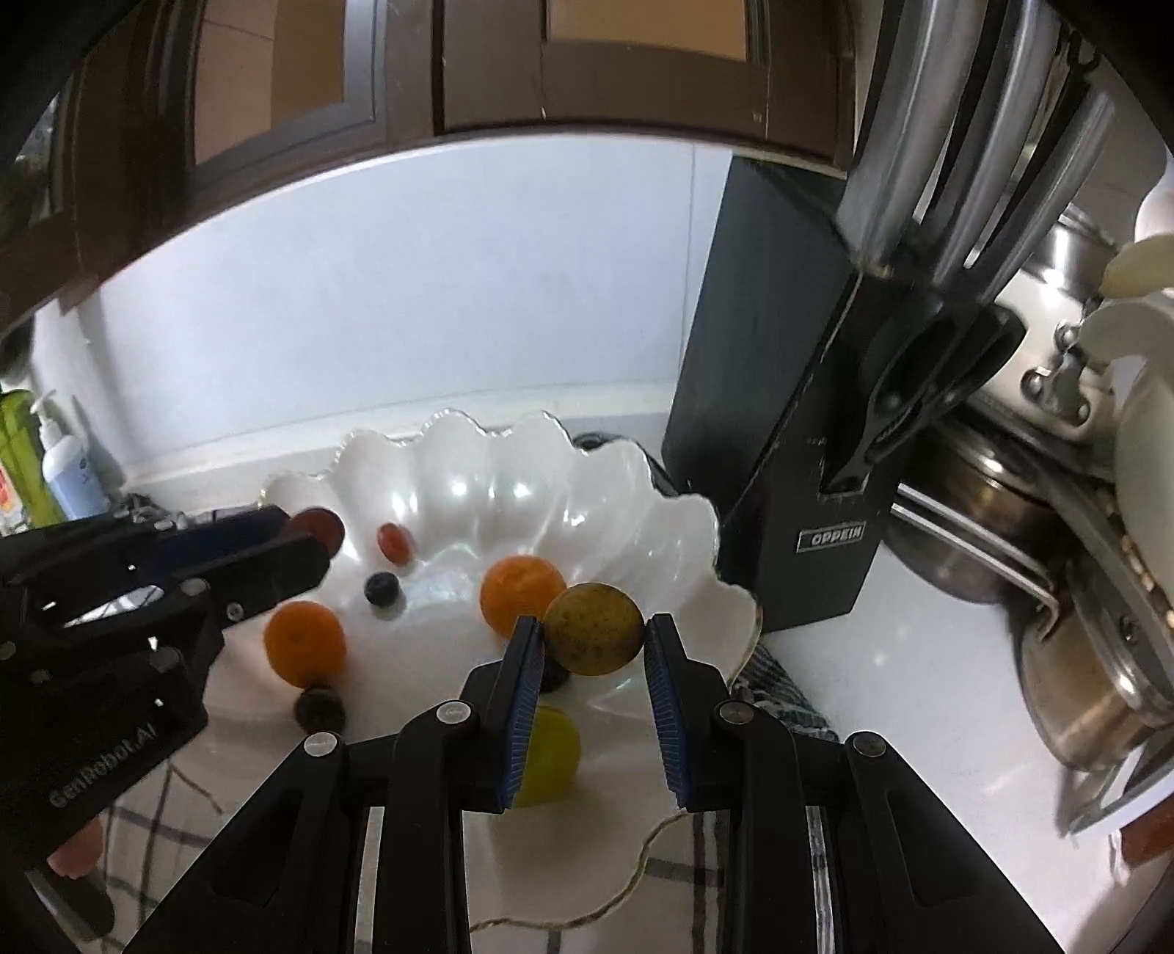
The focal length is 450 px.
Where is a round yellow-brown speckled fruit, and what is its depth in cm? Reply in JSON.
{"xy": [595, 628], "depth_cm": 11.2}
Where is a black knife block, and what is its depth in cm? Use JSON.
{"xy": [800, 412], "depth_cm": 15.0}
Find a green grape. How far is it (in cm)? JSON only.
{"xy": [547, 756], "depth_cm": 14.3}
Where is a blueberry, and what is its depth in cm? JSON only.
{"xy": [382, 588], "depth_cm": 23.6}
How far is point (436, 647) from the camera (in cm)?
22.1
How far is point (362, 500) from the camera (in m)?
0.26
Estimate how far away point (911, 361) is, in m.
0.11
